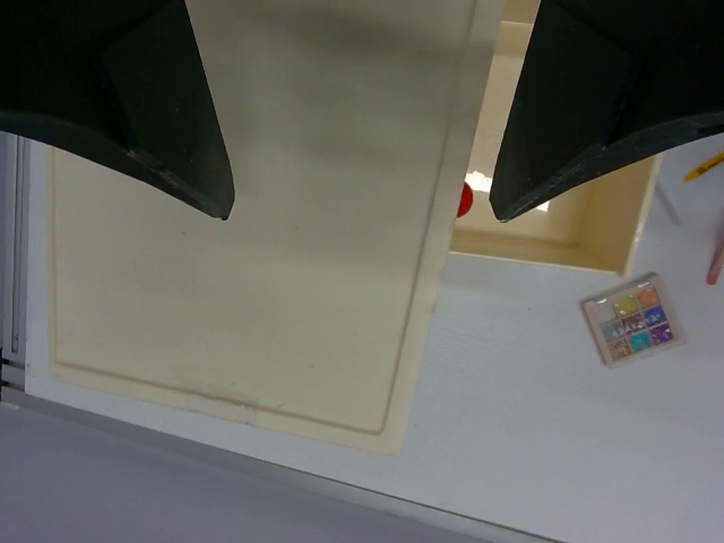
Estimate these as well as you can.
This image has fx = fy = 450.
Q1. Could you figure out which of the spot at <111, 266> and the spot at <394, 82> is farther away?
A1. The spot at <111, 266>

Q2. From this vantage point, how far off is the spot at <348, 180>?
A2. 17.6 centimetres

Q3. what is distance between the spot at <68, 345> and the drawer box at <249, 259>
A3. 10.0 centimetres

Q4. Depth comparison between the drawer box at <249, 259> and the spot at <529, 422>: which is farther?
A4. The spot at <529, 422>

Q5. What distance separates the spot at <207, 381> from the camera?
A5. 20.3 centimetres

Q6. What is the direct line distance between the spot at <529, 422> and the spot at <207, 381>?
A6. 35.5 centimetres

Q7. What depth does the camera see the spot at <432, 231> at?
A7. 17.6 centimetres

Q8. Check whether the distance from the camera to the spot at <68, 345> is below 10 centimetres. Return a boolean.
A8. False

